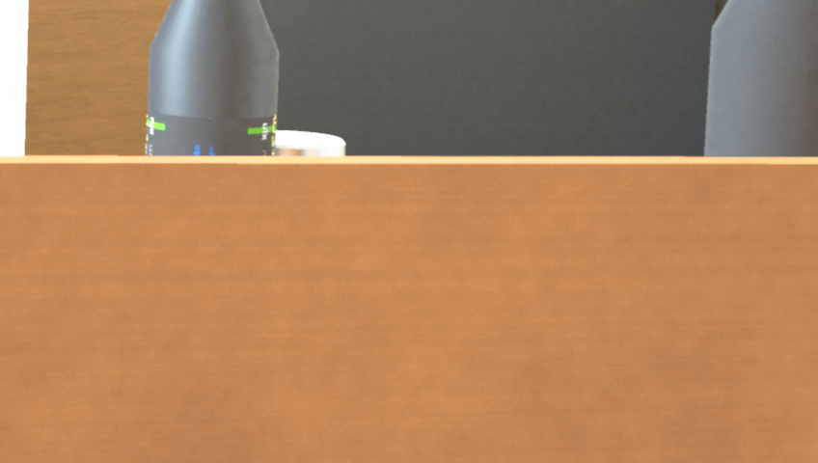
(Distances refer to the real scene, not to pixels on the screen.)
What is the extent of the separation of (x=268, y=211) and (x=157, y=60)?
68.8cm

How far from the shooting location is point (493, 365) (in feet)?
3.75

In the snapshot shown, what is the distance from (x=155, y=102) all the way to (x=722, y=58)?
417 mm

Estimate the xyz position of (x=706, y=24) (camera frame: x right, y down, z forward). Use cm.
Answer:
(34.3, -23.9, 353.6)

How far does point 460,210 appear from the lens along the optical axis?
44.48 inches

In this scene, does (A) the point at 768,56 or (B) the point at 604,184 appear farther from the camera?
(A) the point at 768,56

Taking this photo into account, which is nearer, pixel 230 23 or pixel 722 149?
pixel 722 149

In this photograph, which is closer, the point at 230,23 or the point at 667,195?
the point at 667,195

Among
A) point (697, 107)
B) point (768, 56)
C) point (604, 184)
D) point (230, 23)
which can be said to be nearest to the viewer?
point (604, 184)

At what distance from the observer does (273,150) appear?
5.911 feet

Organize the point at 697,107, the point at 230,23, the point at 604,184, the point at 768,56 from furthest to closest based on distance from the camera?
the point at 697,107 > the point at 230,23 > the point at 768,56 > the point at 604,184

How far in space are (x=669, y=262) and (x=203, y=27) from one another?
65.8cm

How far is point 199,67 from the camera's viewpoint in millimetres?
1765

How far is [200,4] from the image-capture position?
1.77 meters

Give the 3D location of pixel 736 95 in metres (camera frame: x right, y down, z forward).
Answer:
(0.159, -0.066, 1.488)

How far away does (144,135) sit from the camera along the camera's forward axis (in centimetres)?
611.9

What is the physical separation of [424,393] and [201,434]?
86 mm

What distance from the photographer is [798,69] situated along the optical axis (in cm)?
147.2

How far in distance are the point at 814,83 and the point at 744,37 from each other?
1.62 inches

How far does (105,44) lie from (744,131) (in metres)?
4.59

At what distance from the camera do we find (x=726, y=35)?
1.49m

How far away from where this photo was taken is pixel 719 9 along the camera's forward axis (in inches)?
140.35

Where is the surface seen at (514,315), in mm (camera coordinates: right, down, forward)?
(39, 31, 1143)
